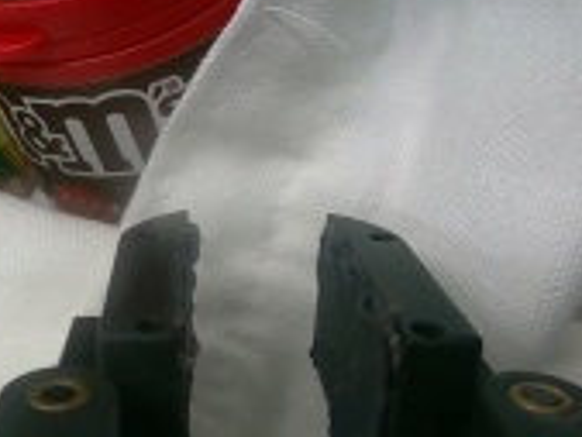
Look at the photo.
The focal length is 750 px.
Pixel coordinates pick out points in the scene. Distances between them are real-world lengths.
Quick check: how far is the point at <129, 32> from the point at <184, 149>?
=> 2.5 centimetres.
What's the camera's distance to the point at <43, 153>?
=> 12.3 centimetres.
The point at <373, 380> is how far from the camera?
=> 7.6 centimetres.
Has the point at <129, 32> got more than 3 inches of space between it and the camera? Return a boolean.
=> True
